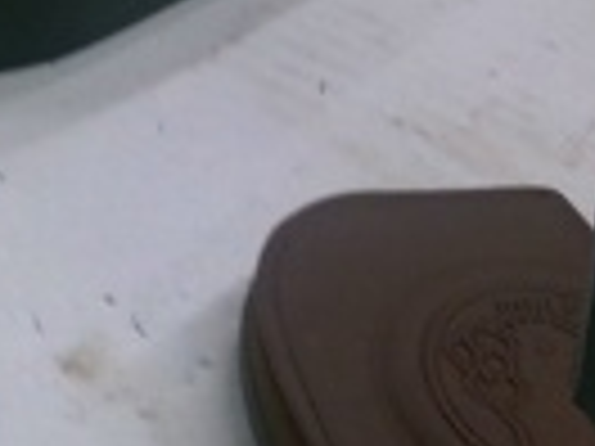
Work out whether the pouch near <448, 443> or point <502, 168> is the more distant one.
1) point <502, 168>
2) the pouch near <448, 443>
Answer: 1
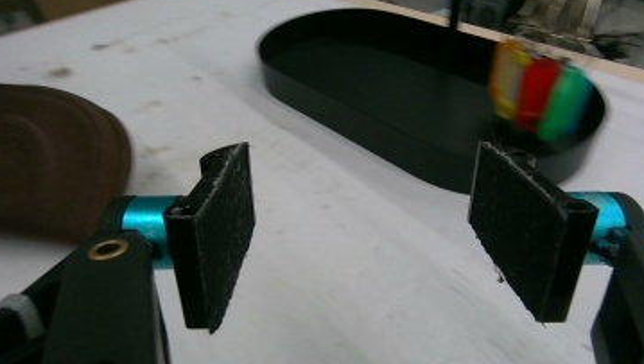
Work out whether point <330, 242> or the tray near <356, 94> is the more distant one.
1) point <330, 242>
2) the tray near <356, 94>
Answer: 2
